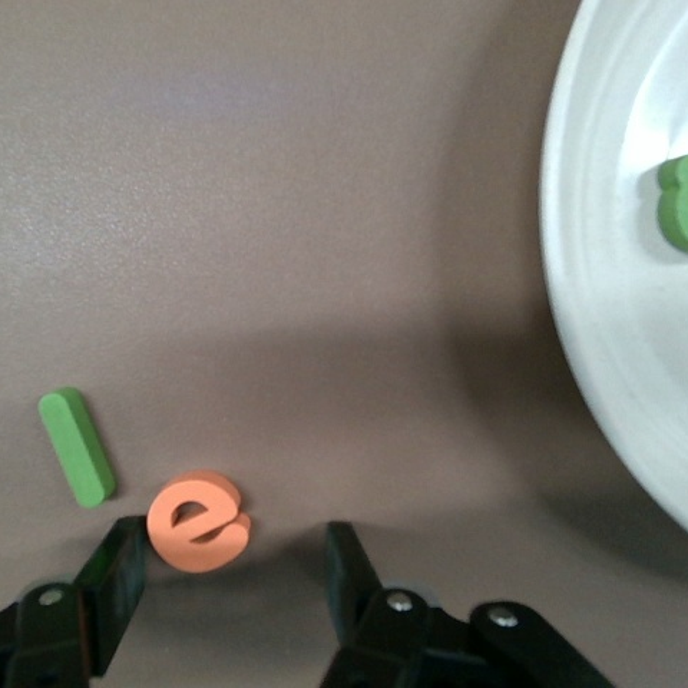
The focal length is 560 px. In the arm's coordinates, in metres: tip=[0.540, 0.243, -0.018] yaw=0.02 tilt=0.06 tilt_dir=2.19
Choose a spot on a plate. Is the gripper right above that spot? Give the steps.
Plate: pixel (642, 79)
Spot straight below the gripper: (239, 548)
Error right in the image ~ 0.102 m
Error up in the image ~ 0.124 m
Image right, in the arm's axes = (cos(yaw), sin(yaw)) = (cos(0.02), sin(0.02)) = (1.000, 0.020)
Image up, in the arm's axes = (-sin(yaw), cos(yaw)) = (-0.020, 1.000)
Move = error right * image right + error up * image up = 0.102 * (1.000, 0.020) + 0.124 * (-0.020, 1.000) = (0.100, 0.126) m
New position = tip + move = (0.540, 0.243) + (0.100, 0.126) = (0.640, 0.369) m
Length of the move = sqrt(0.100**2 + 0.126**2) = 0.161 m
Lined up (within 0.02 m)? 0.161 >= 0.02, so no
